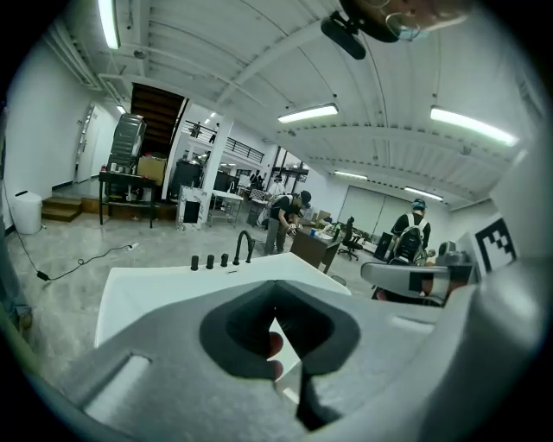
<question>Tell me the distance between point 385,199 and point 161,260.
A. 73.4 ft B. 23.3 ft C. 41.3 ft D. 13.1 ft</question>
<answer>B.</answer>
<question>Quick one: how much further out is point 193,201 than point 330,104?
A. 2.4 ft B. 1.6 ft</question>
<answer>A.</answer>
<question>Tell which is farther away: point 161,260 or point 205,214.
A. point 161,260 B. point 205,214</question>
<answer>B.</answer>
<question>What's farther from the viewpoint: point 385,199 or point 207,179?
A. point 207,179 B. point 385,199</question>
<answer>B.</answer>
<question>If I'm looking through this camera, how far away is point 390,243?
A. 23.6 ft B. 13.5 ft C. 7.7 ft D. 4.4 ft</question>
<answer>B.</answer>
